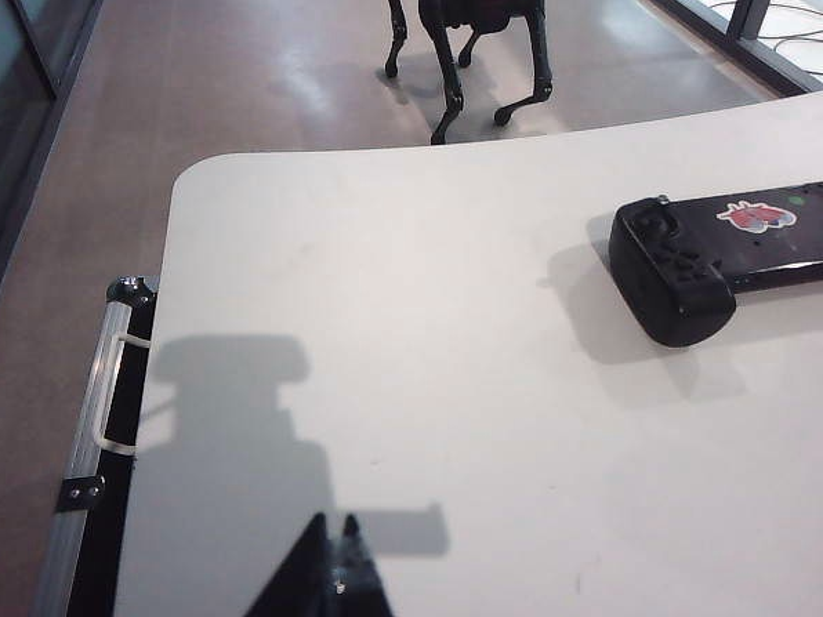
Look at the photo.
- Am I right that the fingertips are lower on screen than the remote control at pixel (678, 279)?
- Yes.
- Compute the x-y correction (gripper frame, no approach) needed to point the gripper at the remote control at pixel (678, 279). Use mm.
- Right: 173mm, then down: 94mm.
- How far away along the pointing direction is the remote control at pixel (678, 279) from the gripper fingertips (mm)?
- 260mm.
